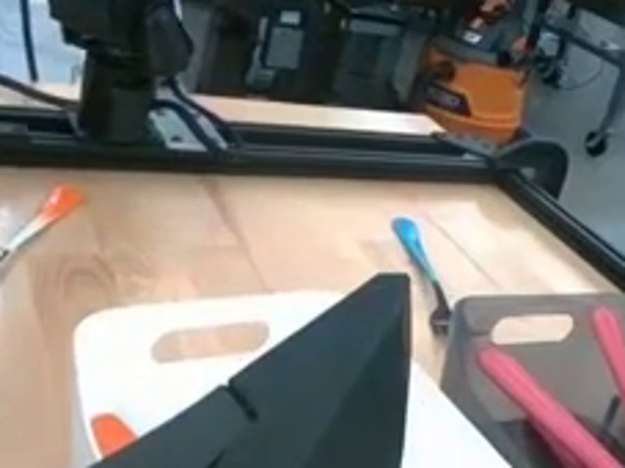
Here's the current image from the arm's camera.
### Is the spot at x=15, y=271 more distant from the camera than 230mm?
Yes.

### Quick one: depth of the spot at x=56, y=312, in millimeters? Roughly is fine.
~540mm.

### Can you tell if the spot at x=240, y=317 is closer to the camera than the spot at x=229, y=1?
Yes.

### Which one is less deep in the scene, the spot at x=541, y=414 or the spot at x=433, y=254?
The spot at x=541, y=414.

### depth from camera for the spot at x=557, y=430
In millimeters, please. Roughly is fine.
~456mm.

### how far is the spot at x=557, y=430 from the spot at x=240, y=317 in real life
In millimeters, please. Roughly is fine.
~172mm.

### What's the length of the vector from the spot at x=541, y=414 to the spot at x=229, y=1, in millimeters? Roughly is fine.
~2771mm.

